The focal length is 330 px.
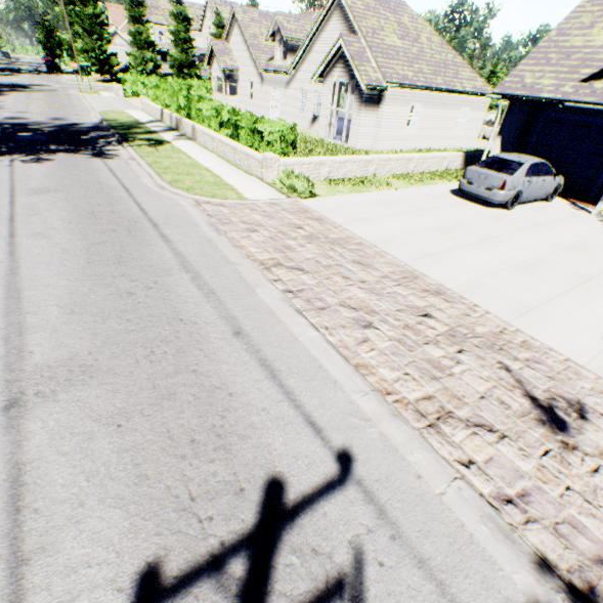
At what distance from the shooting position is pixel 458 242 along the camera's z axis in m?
8.80

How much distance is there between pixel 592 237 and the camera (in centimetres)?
1006

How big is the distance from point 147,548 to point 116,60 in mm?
59151

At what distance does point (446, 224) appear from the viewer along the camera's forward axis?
990 cm

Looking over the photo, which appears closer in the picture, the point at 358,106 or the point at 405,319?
the point at 405,319

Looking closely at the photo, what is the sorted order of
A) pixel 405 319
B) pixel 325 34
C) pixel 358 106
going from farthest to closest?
pixel 325 34, pixel 358 106, pixel 405 319

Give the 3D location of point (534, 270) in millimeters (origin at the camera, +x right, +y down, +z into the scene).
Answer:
(5581, -725, 7685)

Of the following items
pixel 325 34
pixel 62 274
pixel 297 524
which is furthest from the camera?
pixel 325 34

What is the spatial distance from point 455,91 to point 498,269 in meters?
19.0

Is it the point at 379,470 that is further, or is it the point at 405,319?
the point at 405,319

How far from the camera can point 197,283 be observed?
608cm

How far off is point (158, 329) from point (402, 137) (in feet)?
68.6

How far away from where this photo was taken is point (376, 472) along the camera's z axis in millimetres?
3319

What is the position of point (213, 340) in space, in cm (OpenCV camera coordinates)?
(-129, 58, 483)

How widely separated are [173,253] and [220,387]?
3.91 metres

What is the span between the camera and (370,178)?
1404 centimetres

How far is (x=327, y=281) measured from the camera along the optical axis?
640 cm

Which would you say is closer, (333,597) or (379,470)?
(333,597)

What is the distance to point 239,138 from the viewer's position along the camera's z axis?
603 inches

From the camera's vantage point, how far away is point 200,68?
167 feet

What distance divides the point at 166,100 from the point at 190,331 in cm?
2147

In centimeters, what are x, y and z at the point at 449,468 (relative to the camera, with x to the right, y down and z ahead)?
(158, 178, 340)

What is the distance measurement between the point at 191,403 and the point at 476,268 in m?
6.78
